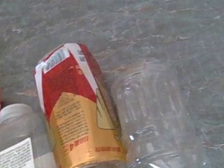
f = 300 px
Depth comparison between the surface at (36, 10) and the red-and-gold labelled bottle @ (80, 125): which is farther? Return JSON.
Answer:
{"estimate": "surface at (36, 10)"}
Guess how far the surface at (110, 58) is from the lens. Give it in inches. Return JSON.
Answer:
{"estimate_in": 14.7}
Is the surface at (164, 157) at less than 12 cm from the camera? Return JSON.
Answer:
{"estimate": false}
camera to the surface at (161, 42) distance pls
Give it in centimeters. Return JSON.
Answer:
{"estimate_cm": 35.7}
